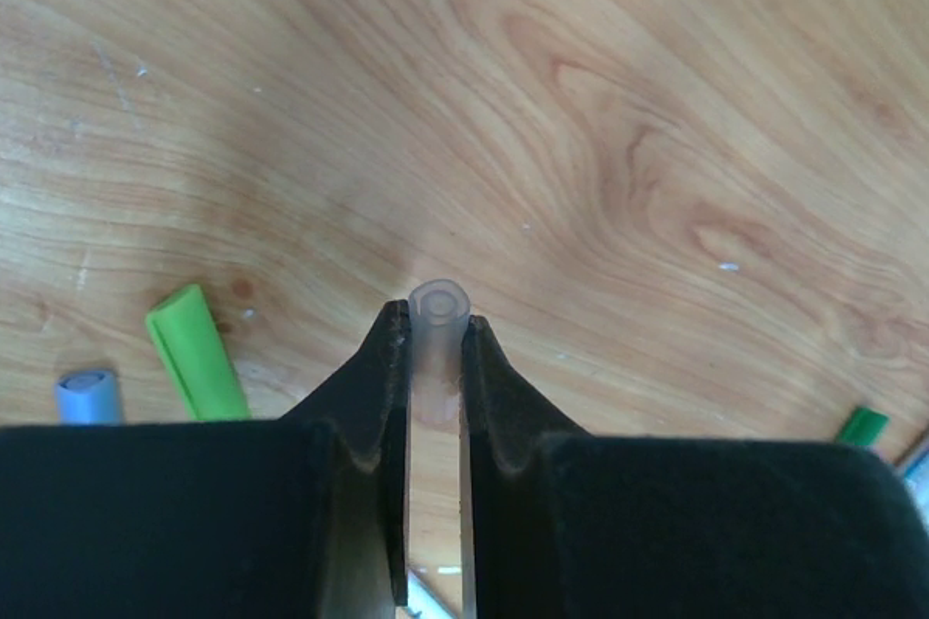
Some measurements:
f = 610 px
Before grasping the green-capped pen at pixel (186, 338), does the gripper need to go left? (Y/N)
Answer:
Y
